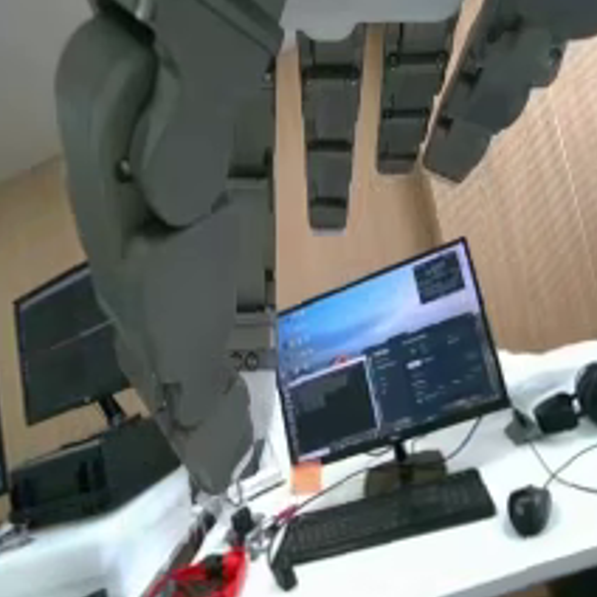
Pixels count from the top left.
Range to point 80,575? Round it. 88 cm
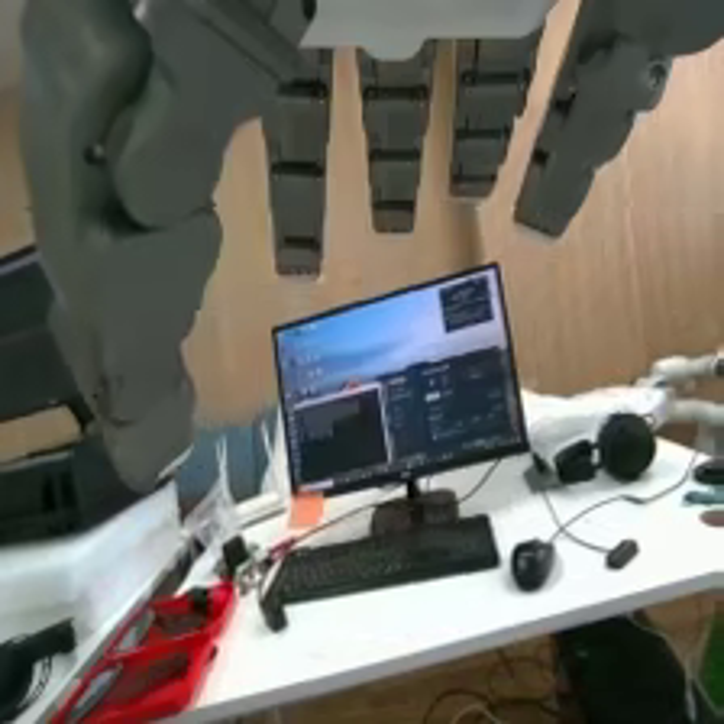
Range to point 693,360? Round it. 260 cm
